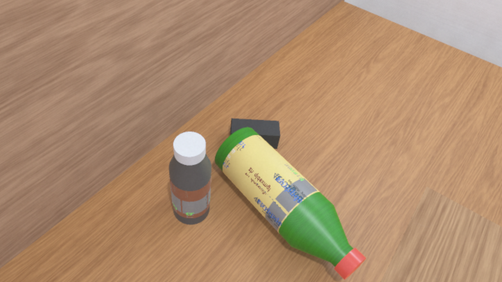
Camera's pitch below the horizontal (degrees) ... 50
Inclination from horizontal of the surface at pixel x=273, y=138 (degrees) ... 89
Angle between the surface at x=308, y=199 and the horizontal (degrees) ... 2
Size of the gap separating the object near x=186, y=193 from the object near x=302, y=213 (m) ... 0.03
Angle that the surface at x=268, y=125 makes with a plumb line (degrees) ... 90
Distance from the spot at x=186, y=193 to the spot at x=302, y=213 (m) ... 0.12
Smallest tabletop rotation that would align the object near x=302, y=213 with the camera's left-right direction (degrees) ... 49
